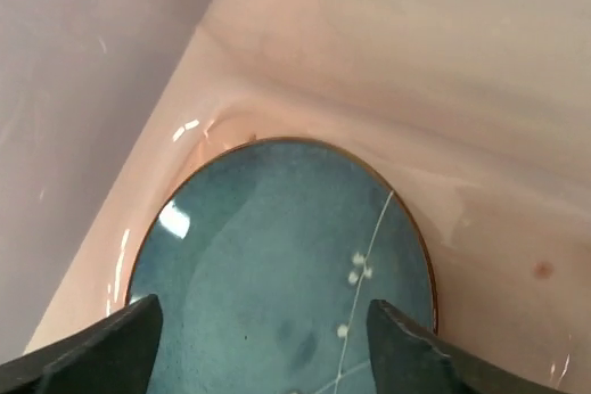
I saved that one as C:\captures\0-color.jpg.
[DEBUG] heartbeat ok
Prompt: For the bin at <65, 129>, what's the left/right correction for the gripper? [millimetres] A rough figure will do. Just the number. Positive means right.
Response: -163

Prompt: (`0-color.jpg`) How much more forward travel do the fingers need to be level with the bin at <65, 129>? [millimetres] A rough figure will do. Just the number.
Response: 214

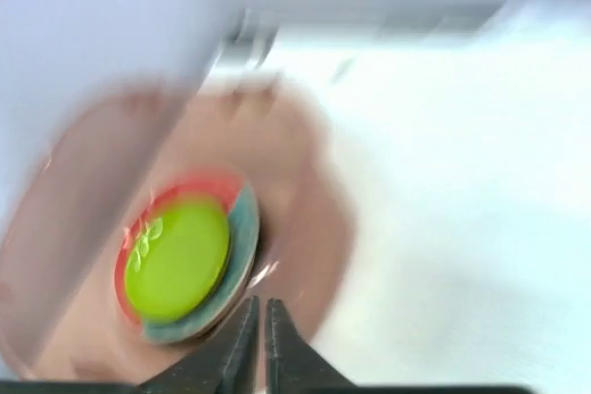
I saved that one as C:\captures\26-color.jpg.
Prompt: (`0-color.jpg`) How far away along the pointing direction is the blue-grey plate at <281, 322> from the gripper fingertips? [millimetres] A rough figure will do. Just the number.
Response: 40

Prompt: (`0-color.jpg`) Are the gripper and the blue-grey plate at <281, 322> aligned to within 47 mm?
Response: No.

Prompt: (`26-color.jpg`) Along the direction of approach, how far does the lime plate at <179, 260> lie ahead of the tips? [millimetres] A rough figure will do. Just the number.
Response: 236

